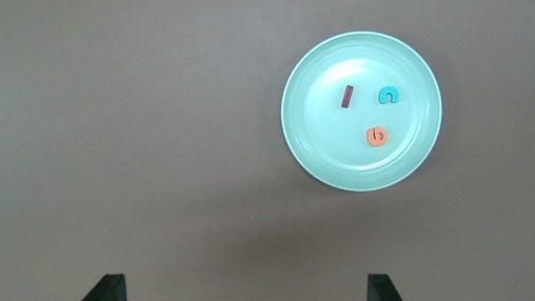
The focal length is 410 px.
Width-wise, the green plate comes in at nineteen centimetres.
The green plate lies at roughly fifty-two centimetres from the camera.
